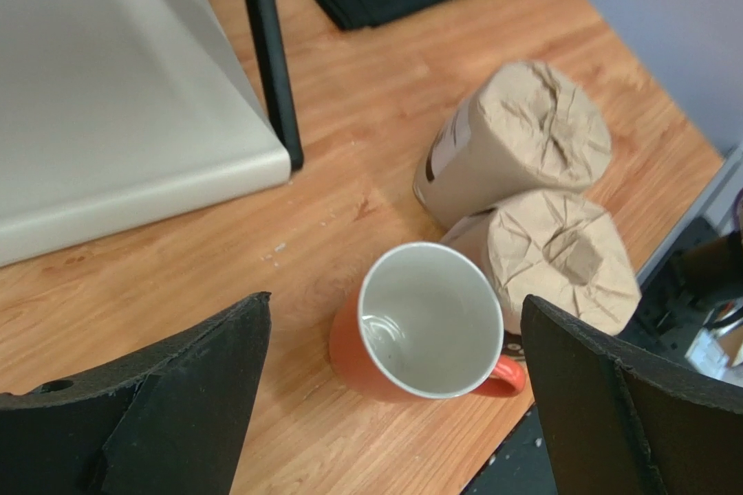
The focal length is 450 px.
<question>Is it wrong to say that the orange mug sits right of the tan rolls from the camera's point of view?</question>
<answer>Yes.</answer>
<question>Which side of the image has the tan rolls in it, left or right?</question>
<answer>Right.</answer>
